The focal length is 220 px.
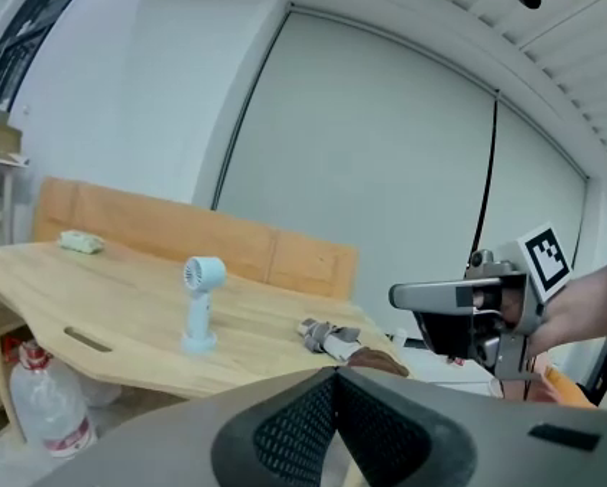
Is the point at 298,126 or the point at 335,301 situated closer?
the point at 335,301

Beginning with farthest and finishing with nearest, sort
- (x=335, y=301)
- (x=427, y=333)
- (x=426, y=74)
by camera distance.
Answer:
(x=426, y=74)
(x=335, y=301)
(x=427, y=333)

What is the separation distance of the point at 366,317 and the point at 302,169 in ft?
2.96

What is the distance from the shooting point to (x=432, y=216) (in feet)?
4.21

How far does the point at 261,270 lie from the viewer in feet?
3.34

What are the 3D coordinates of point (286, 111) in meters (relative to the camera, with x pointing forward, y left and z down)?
(1.253, 0.115, -0.813)

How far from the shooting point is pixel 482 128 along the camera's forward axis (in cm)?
125.4

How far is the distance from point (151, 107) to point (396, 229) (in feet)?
5.29

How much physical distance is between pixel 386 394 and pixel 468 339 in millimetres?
197

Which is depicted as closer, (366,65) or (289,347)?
(289,347)

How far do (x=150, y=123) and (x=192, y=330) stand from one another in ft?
4.01

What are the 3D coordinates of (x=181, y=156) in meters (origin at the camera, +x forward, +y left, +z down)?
(1.027, 0.623, -0.447)

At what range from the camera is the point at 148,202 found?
98.7cm

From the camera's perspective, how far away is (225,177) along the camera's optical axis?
4.166ft

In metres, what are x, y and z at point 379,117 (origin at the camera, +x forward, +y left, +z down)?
(1.253, -0.465, -0.821)

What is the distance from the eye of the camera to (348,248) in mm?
1056

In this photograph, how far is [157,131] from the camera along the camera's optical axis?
102.1cm

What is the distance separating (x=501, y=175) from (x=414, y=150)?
2.640ft

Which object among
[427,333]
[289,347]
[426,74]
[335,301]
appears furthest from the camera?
[426,74]

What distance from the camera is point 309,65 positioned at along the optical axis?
1.24 meters

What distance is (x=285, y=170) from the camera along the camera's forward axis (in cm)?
127.1

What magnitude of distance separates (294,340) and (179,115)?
123.0 centimetres

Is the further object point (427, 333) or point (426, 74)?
point (426, 74)
